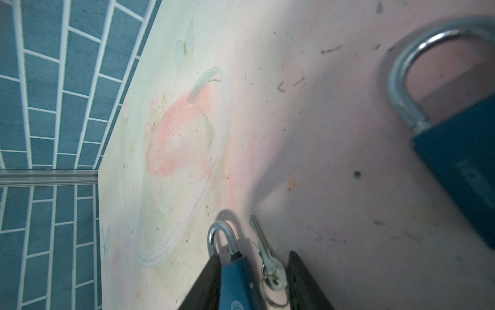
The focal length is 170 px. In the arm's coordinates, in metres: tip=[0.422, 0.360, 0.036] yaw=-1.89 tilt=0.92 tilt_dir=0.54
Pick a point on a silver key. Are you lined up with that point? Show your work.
Silver key: pixel (262, 245)
Where the gripper would land if lowered straight down: (268, 253)
Offset right in the picture ≈ -0.005 m
Offset up in the picture ≈ 0.003 m
Picture right, in the arm's axes = (cos(yaw), sin(yaw)) = (cos(-1.89), sin(-1.89)) = (-0.314, -0.949)
Picture up, in the arm's axes = (-sin(yaw), cos(yaw)) = (0.949, -0.314)
Move = offset right × picture right + offset up × picture up = -0.005 × (-0.314, -0.949) + 0.003 × (0.949, -0.314) = (0.004, 0.004) m
New position = tip + move = (0.422, 0.360) + (0.004, 0.004) = (0.426, 0.364) m
Length of the move = √(0.004² + 0.004²) = 0.006 m
Lined up (within 0.02 m)? 0.006 < 0.02, so yes
